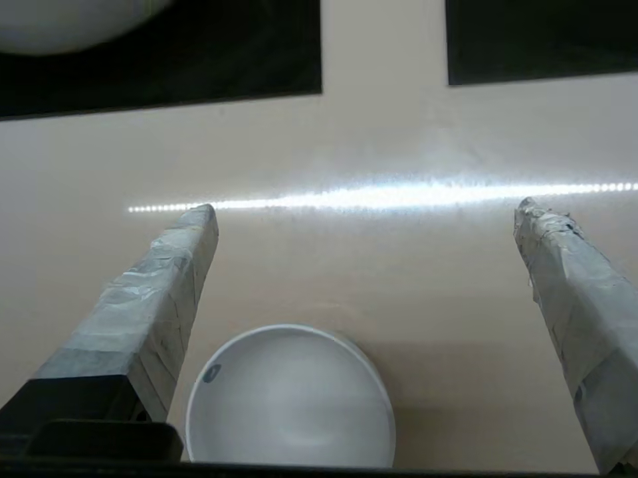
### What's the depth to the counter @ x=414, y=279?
roughly 277 millimeters

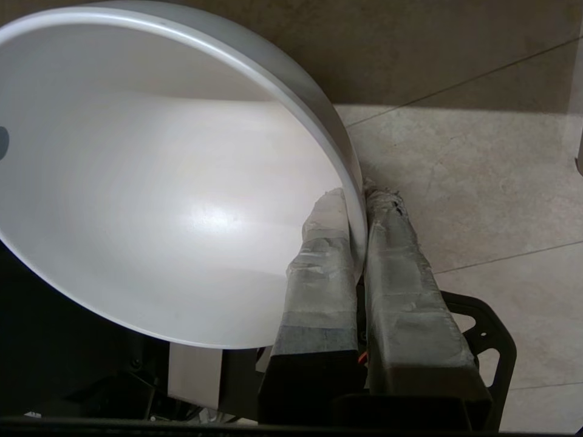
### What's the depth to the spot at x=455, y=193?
roughly 668 millimeters

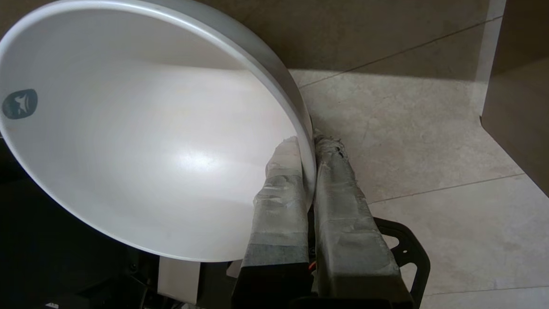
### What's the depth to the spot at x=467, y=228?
roughly 719 millimeters

